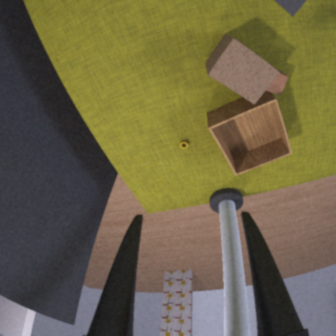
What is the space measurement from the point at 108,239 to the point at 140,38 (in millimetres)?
2647

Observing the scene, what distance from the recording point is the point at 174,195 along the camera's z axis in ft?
1.776

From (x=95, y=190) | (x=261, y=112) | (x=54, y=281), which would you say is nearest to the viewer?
(x=261, y=112)

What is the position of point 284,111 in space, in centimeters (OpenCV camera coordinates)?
(22.6, -11.2, 34.8)

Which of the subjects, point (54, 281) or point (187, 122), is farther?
point (54, 281)

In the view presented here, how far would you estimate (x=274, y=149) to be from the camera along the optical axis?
37.6 centimetres

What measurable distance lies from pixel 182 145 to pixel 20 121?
419 mm

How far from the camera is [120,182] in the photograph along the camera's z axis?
177.4 cm

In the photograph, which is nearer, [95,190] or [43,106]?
[43,106]

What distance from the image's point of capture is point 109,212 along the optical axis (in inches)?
83.50

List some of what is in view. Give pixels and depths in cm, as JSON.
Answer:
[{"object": "nut", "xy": [184, 142], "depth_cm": 41.5}, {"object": "cube", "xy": [278, 83], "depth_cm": 28.1}, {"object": "bin", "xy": [249, 132], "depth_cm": 38.8}, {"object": "box", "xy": [239, 69], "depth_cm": 24.3}]

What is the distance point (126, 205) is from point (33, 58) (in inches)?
65.48

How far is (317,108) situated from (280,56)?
140mm

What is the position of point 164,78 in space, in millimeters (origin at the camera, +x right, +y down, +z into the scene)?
(-9, -156, 338)

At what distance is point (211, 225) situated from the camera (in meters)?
2.096

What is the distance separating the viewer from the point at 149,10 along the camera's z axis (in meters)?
0.261

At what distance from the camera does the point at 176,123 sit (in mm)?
397

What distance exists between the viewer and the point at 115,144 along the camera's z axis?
448mm
